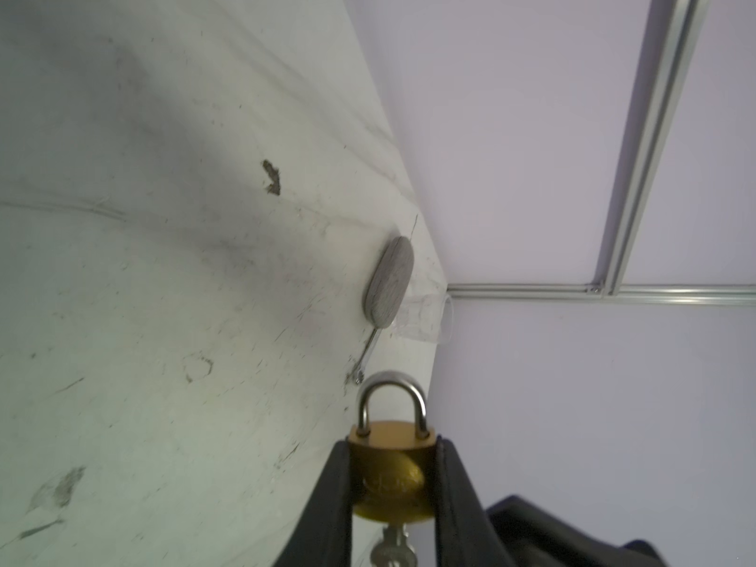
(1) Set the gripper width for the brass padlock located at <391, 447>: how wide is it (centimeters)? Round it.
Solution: 2
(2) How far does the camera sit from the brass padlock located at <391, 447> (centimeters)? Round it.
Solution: 8
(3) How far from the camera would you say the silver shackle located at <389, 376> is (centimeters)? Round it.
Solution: 10
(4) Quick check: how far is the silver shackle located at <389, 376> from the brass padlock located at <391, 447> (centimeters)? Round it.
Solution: 2
